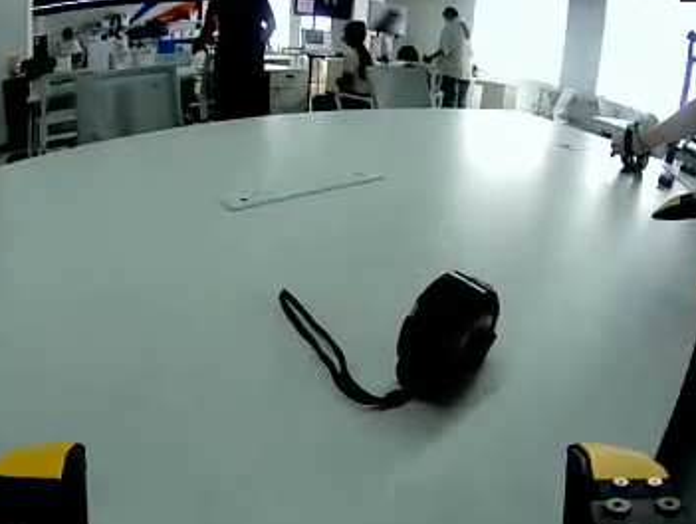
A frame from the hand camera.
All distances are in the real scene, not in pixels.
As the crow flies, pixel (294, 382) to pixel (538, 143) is 4.1 ft.
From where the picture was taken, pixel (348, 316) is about 1.3 ft away.
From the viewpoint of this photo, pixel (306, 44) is 11.6 ft away.
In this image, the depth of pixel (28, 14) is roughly 11.1 ft.
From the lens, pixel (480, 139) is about 3.8 ft away.
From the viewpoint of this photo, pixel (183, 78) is 9.5 ft away.
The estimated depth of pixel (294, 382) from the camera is 1.0 ft.
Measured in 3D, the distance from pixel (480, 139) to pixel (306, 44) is 9.9 ft.
